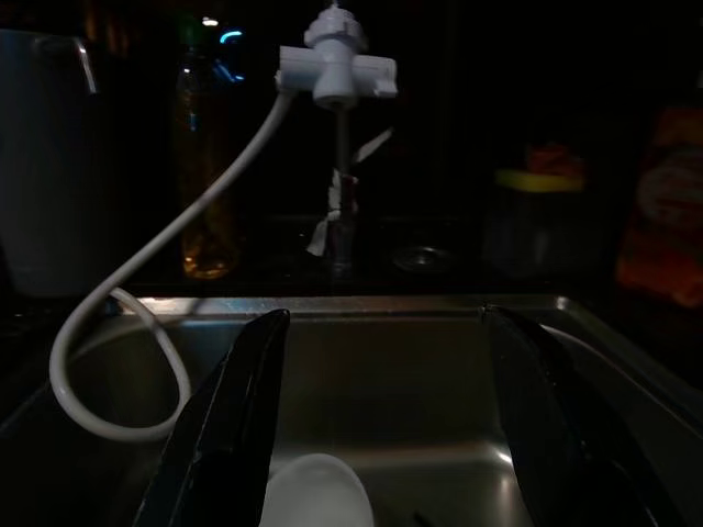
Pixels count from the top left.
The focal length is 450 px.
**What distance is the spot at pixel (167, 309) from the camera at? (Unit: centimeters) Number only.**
46.9

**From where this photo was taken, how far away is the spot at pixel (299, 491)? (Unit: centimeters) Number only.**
40.7

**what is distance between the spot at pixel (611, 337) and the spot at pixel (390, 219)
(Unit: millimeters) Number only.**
278

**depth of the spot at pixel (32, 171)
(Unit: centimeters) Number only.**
39.1

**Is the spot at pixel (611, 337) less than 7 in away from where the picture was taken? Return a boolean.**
False

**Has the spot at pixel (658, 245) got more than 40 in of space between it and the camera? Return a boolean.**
False

